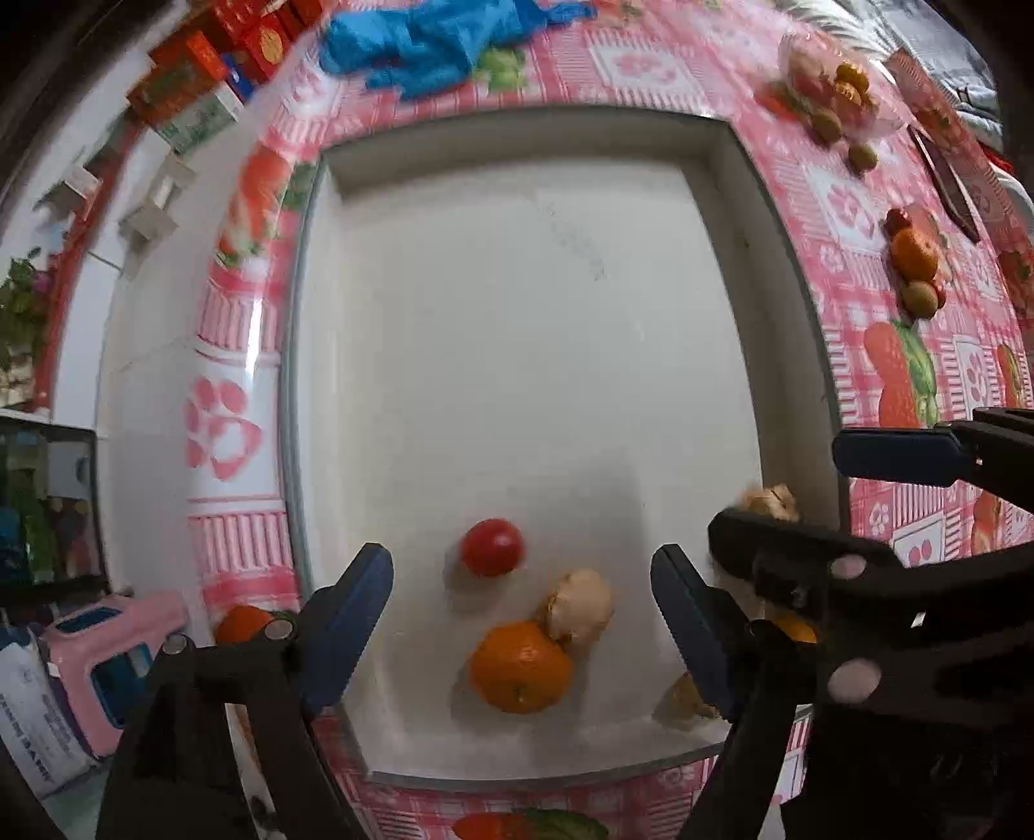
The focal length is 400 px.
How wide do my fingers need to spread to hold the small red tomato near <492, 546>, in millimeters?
About 25 mm, judging by the image.
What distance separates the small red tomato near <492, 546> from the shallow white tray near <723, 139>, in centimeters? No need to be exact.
Best guess: 23 cm.
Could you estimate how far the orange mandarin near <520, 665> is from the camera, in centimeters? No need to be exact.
That's 12 cm.
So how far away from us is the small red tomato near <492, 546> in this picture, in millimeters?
It's roughly 139 mm from the lens.
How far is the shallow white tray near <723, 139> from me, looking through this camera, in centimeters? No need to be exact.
Depth: 15 cm.
